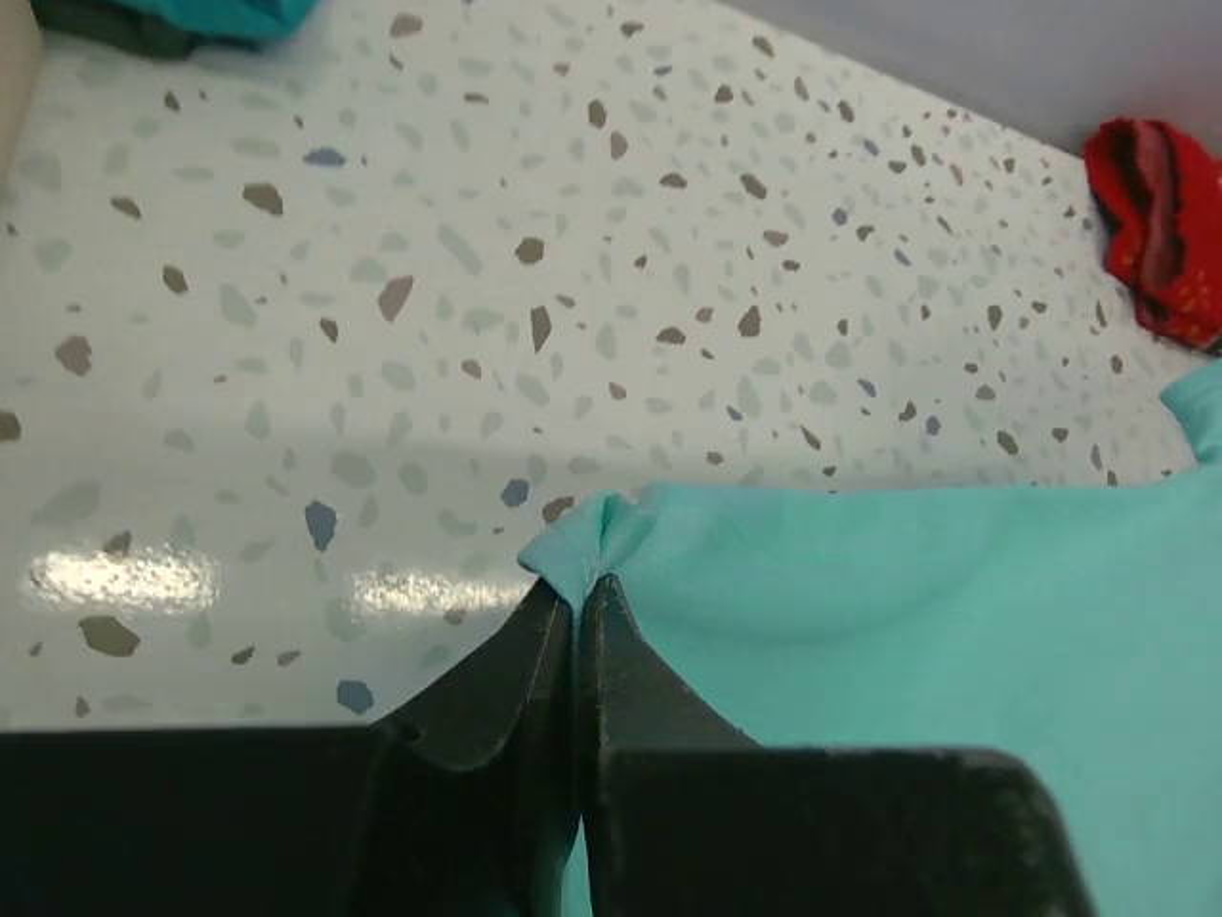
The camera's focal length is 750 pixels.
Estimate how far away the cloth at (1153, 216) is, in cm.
66.8
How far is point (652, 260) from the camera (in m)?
0.43
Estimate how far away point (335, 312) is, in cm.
34.6
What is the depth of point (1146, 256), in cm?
62.8
